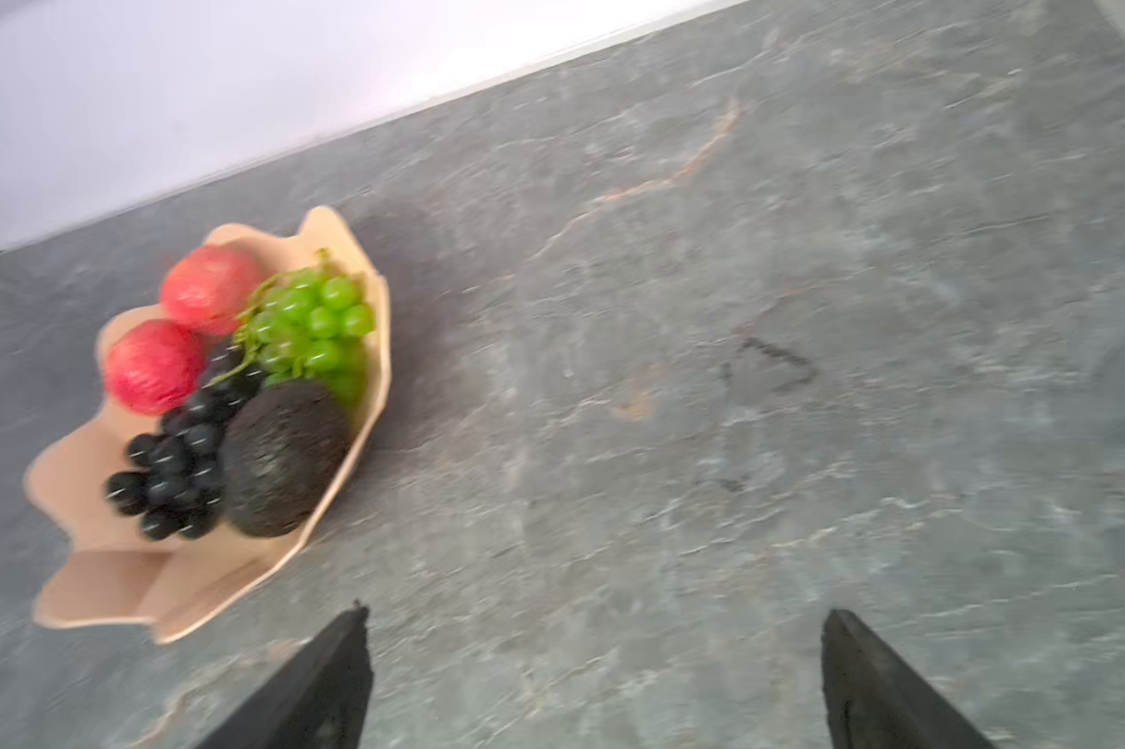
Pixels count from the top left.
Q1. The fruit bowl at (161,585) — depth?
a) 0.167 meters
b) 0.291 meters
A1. b) 0.291 meters

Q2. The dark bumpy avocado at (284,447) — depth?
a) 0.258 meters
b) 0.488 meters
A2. a) 0.258 meters

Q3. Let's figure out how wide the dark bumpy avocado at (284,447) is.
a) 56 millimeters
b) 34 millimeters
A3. a) 56 millimeters

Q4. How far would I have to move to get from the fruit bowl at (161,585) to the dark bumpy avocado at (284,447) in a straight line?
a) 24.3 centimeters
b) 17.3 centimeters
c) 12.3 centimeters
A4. c) 12.3 centimeters

